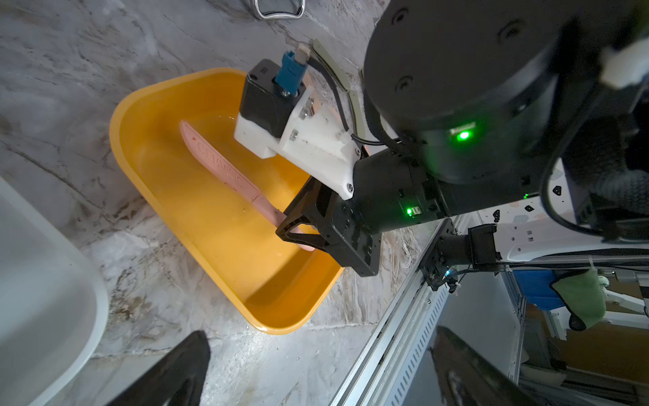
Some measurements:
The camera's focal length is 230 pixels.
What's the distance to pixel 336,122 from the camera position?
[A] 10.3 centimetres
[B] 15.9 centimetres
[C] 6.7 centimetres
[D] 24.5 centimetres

B

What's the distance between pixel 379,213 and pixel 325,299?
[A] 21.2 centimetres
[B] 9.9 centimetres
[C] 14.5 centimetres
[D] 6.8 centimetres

A

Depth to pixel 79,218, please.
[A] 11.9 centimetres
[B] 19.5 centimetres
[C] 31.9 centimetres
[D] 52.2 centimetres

B

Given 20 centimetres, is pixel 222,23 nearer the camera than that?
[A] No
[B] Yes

A

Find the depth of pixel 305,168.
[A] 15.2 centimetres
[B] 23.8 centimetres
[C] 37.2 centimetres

A

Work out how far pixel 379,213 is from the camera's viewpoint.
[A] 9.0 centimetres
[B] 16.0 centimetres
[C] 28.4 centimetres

B

